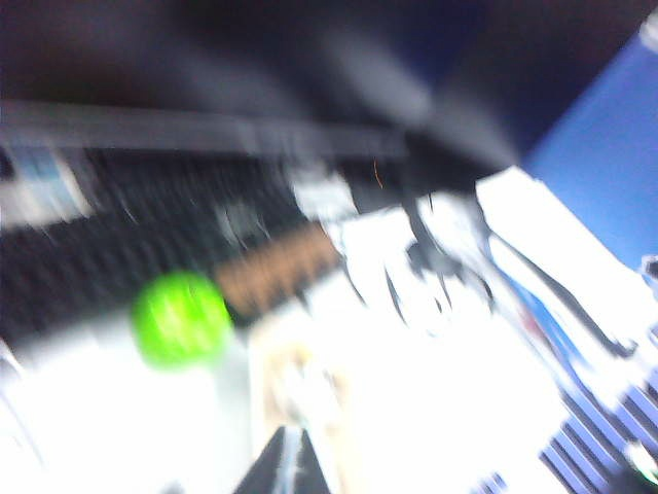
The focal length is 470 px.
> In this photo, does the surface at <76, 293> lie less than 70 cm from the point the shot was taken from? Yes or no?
Yes
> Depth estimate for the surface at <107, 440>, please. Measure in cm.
~37.5 cm
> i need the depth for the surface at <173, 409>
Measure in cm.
~41.8 cm
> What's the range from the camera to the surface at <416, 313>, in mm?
~686 mm
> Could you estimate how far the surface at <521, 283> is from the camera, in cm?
~74.0 cm
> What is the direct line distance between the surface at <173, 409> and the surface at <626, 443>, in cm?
~67.4 cm
